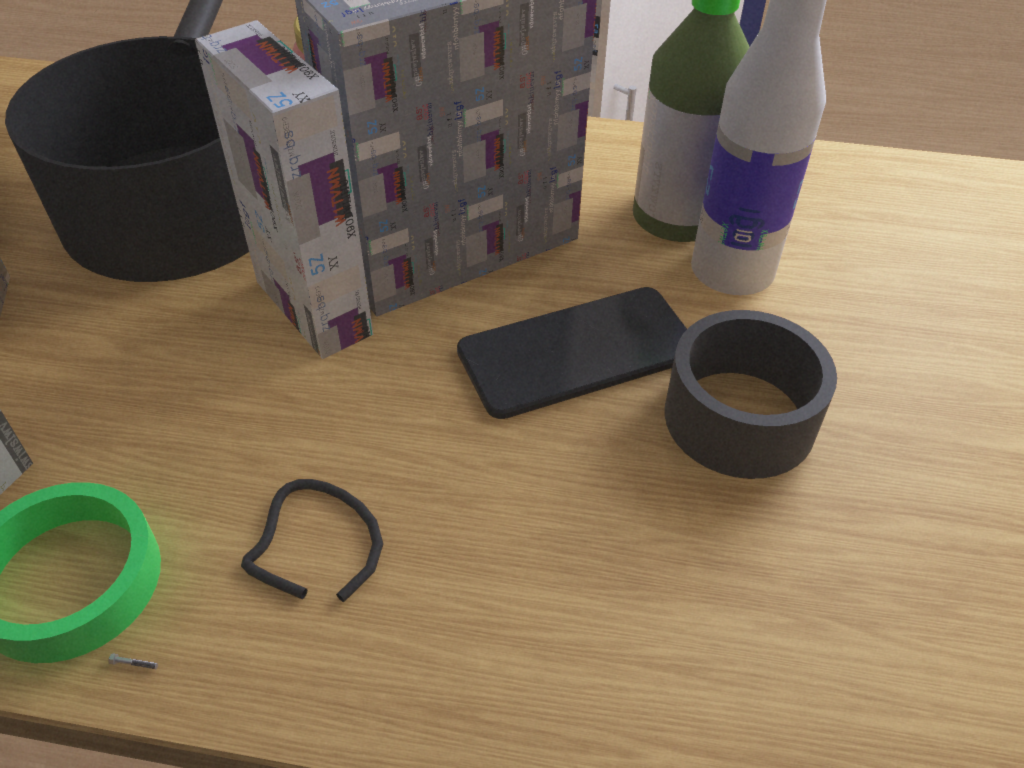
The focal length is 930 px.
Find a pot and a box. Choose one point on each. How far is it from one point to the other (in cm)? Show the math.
Pot: pixel (125, 127), depth ≈ 72.6 cm
Box: pixel (290, 182), depth ≈ 49.9 cm
Offset across the image ≈ 20.5 cm
Depth offset = 72.6 - 49.9 = 22.7 cm
Total distance = √(offset across the image² + depth offset²) = √(20.5² + 22.7²) = 30.6 cm
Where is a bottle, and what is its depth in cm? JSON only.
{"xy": [685, 118], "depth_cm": 61.1}
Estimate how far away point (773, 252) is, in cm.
62.4
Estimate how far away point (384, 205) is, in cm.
56.7
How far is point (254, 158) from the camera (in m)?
0.525
